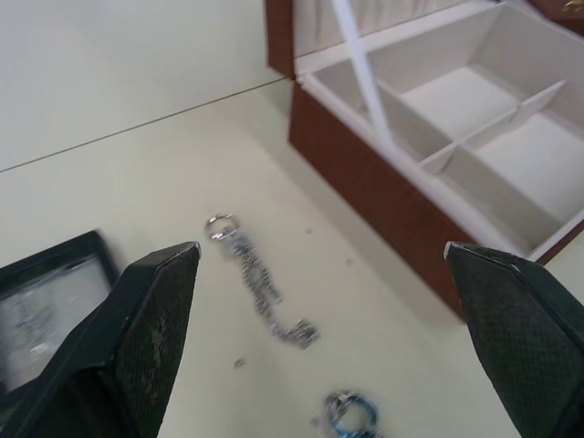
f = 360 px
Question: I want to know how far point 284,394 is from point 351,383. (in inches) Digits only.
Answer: 1.3

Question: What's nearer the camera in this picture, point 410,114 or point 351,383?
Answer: point 351,383

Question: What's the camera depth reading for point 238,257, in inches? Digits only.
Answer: 8.2

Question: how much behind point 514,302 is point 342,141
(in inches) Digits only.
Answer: 5.5

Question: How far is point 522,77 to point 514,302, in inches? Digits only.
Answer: 12.2

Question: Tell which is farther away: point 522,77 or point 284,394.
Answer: point 522,77

